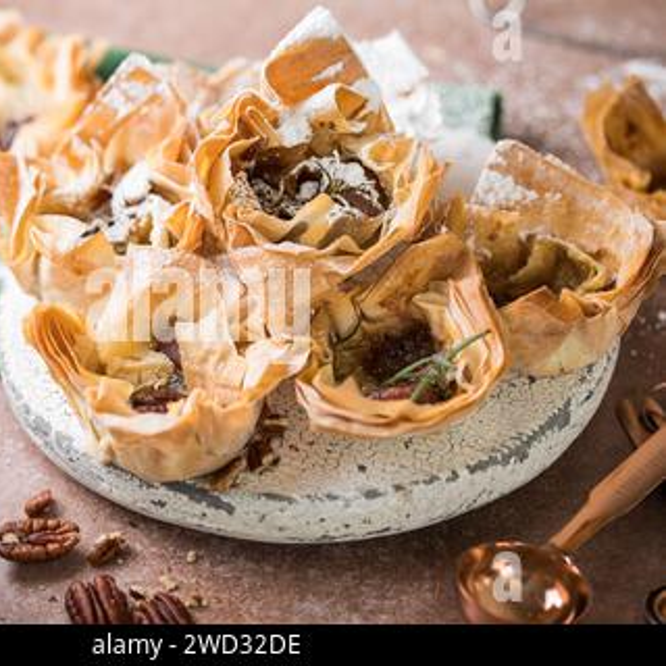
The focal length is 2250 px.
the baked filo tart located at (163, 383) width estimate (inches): 2.9
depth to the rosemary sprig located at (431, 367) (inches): 26.8
